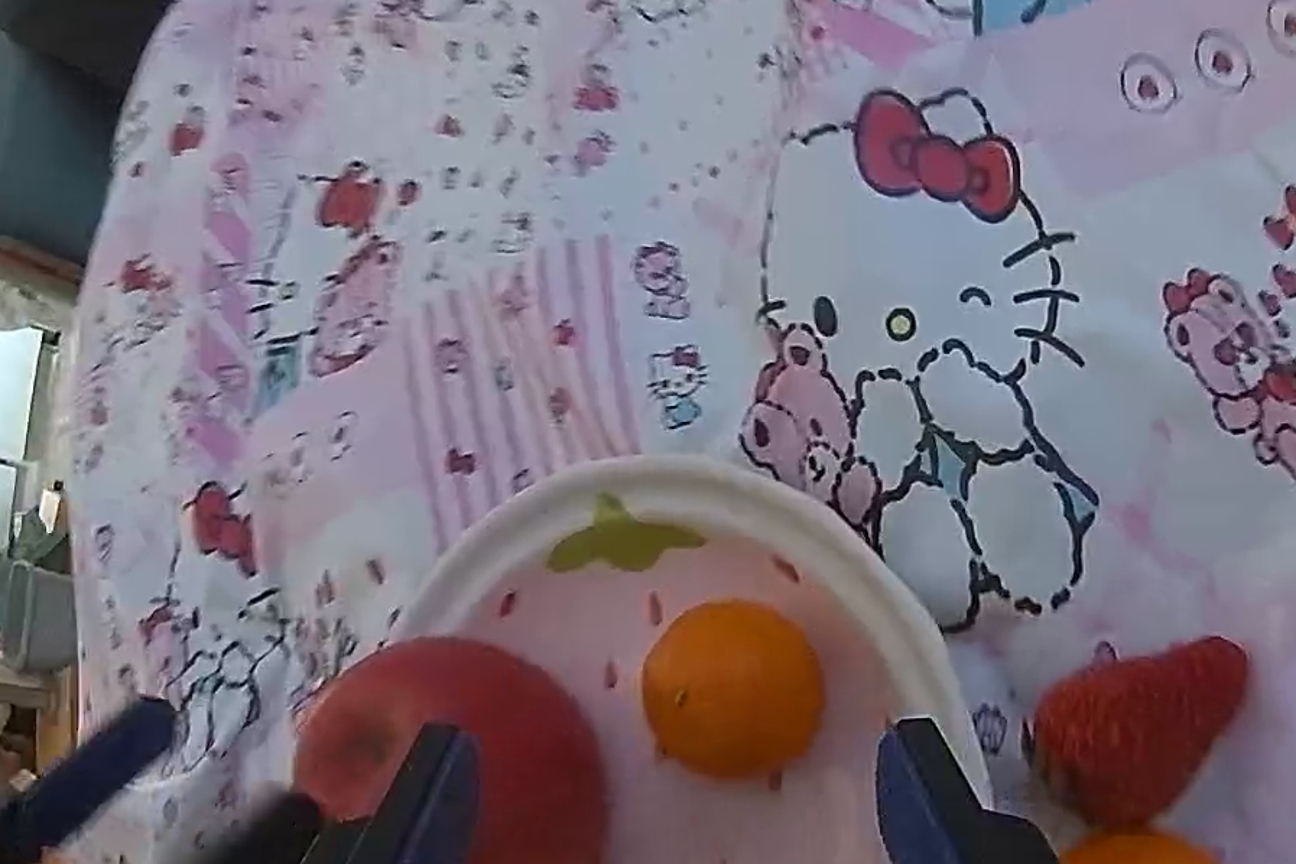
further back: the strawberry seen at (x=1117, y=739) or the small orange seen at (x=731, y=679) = The small orange
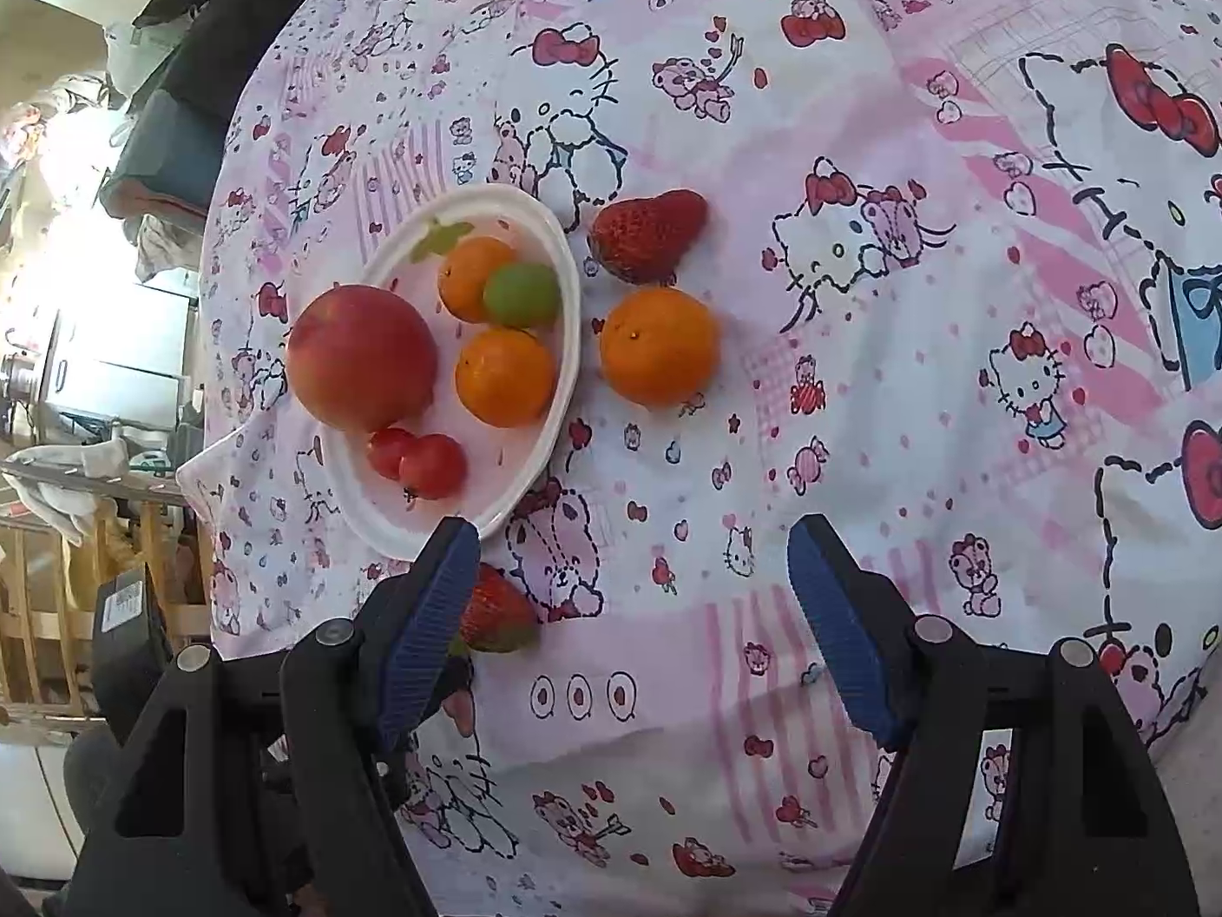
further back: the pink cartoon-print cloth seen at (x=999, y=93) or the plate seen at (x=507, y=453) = The plate
